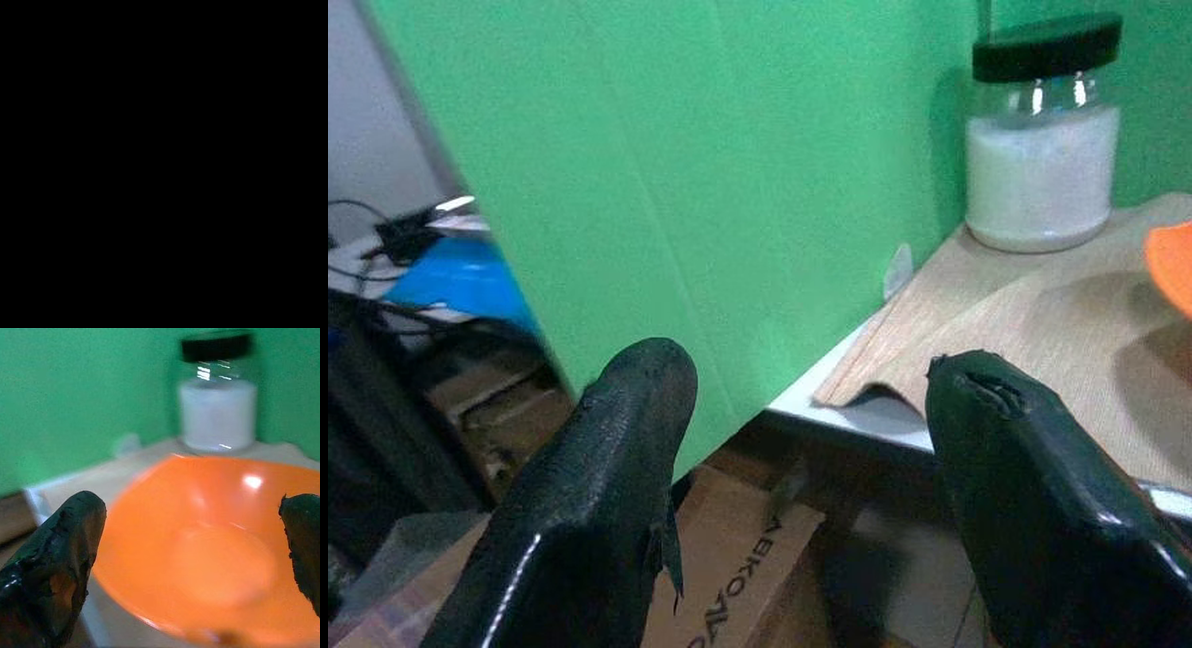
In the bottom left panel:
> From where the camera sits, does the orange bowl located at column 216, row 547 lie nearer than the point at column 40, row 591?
No
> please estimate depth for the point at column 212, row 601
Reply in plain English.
20.1 cm or so.
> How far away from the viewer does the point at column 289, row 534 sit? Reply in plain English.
About 9.1 cm from the camera.
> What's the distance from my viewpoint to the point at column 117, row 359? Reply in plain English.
The camera is 37.1 cm from the point at column 117, row 359.
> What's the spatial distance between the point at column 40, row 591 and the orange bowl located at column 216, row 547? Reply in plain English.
It comes to 20.4 cm.
